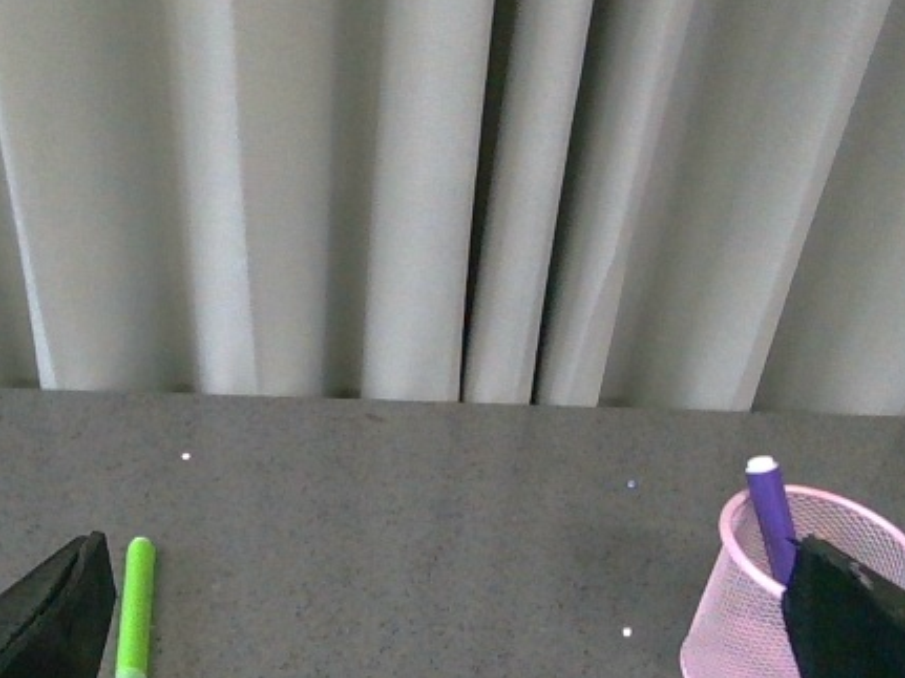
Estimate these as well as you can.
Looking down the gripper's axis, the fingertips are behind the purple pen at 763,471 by 0.247m.
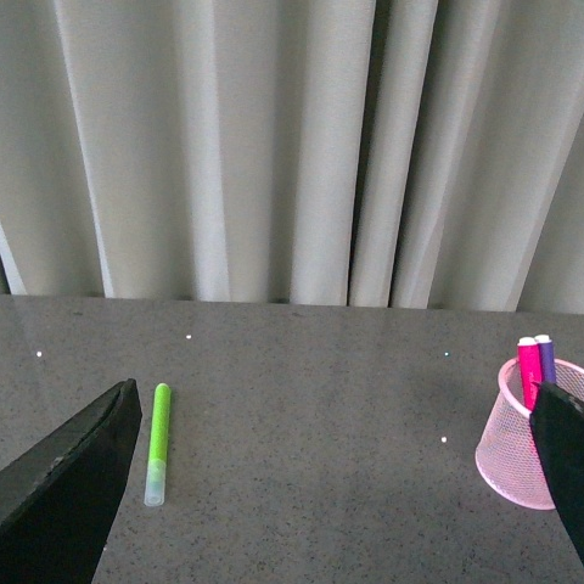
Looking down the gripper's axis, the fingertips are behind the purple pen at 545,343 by 0.226m.
